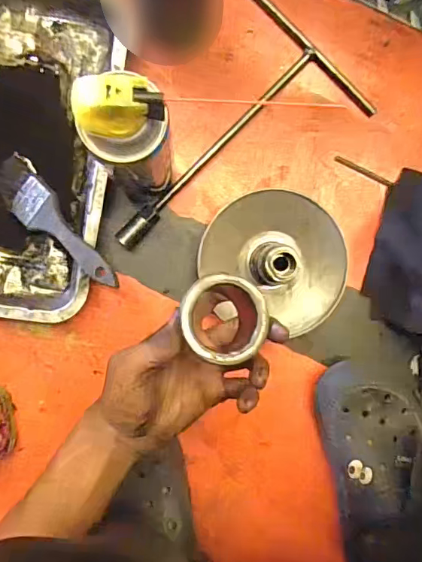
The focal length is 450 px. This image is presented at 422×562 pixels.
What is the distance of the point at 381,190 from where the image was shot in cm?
51.1

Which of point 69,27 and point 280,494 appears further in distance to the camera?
point 280,494

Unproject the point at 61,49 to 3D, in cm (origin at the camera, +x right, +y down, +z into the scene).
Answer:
(-16.0, -24.8, 48.2)

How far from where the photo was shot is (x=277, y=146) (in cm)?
50.6

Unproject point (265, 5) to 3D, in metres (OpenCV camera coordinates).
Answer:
(0.060, -0.303, 0.490)

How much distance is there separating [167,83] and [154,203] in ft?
0.436

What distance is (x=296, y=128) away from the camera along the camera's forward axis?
50.3 centimetres

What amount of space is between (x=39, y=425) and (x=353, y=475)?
34.3 cm

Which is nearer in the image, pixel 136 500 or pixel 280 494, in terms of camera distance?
pixel 136 500

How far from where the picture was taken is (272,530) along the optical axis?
521mm

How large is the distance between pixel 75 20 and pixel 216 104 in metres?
0.170

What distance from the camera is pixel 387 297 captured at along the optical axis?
1.677 ft

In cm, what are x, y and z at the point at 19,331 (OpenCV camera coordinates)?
(-21.4, 5.6, 51.2)

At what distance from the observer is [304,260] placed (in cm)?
49.1

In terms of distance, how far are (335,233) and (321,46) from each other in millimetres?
212

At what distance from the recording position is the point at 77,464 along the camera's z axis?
0.326 meters

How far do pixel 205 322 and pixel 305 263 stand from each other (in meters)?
0.187

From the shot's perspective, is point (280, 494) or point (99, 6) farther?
point (280, 494)

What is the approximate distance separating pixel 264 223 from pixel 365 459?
0.871ft

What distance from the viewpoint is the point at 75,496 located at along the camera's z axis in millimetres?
323

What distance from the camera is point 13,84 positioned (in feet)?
1.591
